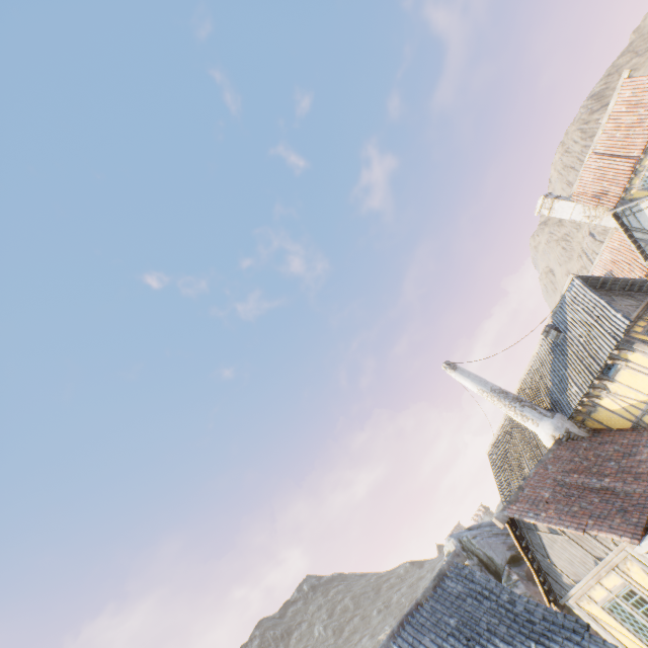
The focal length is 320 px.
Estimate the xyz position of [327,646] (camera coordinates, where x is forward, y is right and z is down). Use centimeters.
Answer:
(7244, 79, 7210)

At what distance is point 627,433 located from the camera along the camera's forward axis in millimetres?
13453

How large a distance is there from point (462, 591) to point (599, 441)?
32.0 feet

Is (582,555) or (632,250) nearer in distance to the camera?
(582,555)

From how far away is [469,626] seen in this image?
25.6ft

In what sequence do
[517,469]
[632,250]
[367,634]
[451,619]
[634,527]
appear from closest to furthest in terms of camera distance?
1. [451,619]
2. [634,527]
3. [517,469]
4. [632,250]
5. [367,634]

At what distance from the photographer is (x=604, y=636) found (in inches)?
417

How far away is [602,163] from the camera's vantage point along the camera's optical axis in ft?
67.8

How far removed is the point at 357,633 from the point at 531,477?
280ft

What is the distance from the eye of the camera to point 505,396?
16.8 m

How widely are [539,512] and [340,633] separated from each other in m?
92.7

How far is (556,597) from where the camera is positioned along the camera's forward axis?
11.6 metres

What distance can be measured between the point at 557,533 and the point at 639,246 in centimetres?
1851

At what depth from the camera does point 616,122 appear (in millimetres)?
20094

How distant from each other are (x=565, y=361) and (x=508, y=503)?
25.7ft

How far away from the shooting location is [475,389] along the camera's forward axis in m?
17.9

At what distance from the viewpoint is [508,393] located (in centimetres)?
1692

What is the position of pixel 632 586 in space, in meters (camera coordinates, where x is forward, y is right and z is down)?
(9.45, 9.00, 7.67)

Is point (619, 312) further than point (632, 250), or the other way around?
point (632, 250)

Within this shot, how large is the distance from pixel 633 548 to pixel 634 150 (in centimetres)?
2123

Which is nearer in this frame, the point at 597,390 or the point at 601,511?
the point at 601,511

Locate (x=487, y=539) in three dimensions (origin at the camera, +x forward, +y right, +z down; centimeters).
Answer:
(1734, 875, 1152)

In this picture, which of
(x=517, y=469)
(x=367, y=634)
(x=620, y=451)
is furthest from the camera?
(x=367, y=634)
